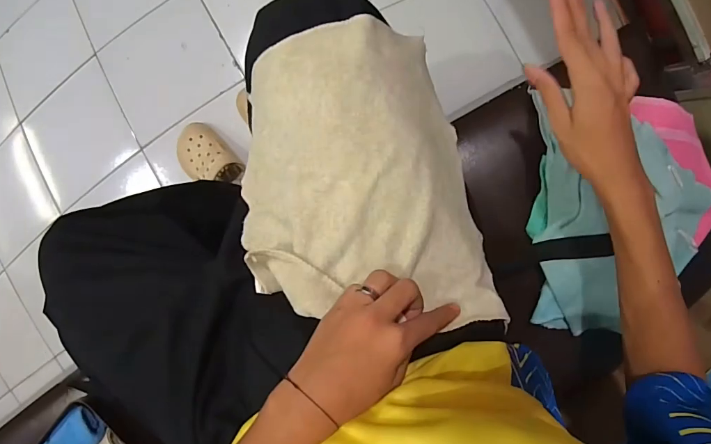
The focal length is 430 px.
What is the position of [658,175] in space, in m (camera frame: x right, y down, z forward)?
(0.355, -0.061, 0.410)

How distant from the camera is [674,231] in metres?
0.417

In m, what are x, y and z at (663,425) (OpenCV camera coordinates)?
(0.208, 0.135, 0.208)

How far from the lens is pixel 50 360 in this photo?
975 millimetres

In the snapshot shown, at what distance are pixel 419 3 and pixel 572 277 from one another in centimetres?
77.1

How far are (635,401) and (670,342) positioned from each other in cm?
5.3

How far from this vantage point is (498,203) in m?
0.444

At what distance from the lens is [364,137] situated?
34.6cm

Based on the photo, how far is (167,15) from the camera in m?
0.905

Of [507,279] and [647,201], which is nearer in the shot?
[647,201]

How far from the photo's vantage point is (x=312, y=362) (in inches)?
11.35

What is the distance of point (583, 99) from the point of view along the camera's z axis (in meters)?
0.268

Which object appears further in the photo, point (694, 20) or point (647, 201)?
point (694, 20)

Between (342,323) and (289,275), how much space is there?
74 mm

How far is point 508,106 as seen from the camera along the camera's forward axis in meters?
0.451

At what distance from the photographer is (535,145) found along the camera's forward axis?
0.433 m

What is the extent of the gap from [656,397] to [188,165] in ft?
3.029

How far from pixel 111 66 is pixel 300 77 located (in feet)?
2.825

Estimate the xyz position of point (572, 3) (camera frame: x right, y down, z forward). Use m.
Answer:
(0.169, -0.176, 0.274)

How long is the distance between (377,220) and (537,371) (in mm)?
205
